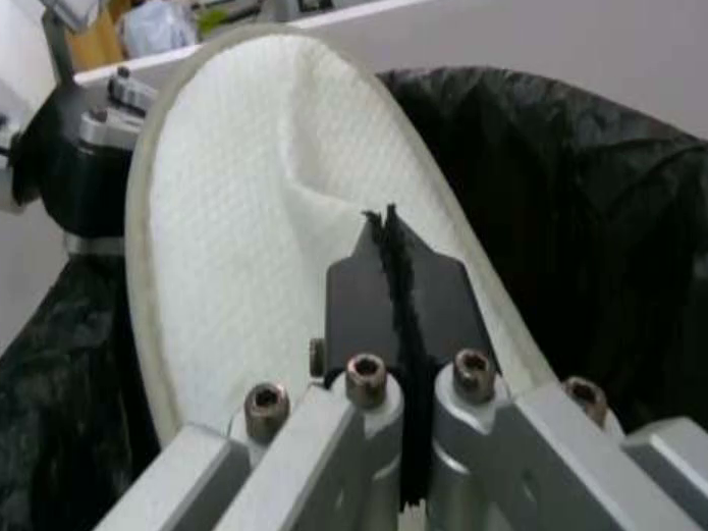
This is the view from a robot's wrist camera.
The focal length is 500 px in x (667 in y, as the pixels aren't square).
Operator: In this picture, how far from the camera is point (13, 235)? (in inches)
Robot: 18.7 inches
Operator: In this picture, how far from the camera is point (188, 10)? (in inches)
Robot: 84.8 inches
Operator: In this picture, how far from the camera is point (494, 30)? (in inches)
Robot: 16.4 inches
